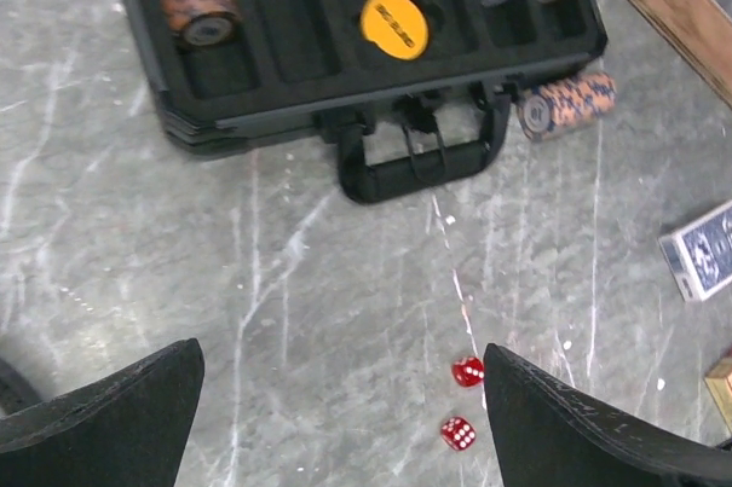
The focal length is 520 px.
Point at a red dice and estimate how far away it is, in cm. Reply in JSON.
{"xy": [467, 367], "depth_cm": 38.5}
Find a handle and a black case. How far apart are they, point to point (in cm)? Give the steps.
Handle: pixel (375, 184), depth: about 35.5 cm
Black case: pixel (297, 81), depth: about 31.0 cm
Gap across the image: about 7.1 cm
Depth gap = 35.5 - 31.0 = 4.5 cm
Total distance = sqrt(gap across the image^2 + depth gap^2) = sqrt(7.1^2 + 4.5^2) = 8.4 cm
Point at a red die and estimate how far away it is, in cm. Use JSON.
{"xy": [457, 429], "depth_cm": 37.5}
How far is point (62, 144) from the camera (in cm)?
31.1
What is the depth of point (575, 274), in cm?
43.3
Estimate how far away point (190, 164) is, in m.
0.335
